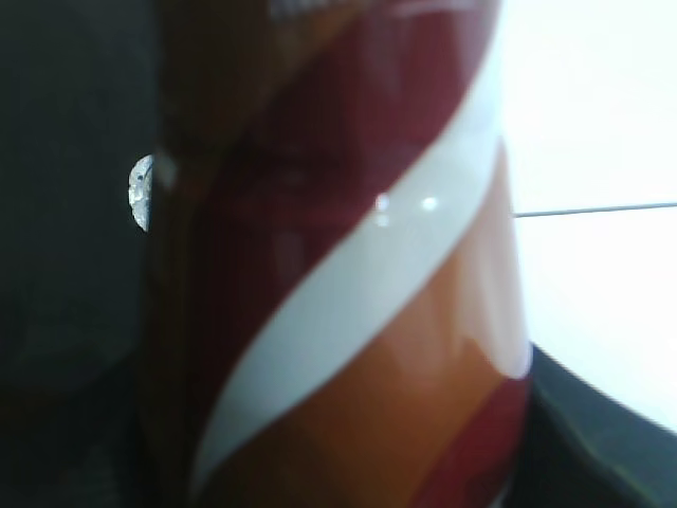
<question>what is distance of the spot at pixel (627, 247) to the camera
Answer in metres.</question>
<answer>around 0.420 metres</answer>
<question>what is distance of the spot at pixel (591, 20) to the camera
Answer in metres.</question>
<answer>around 0.461 metres</answer>
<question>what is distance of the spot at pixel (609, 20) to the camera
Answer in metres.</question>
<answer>around 0.461 metres</answer>
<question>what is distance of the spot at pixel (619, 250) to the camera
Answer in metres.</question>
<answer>around 0.419 metres</answer>
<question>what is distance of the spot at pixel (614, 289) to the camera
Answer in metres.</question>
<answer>around 0.412 metres</answer>
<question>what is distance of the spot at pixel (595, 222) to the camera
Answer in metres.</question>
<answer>around 0.427 metres</answer>
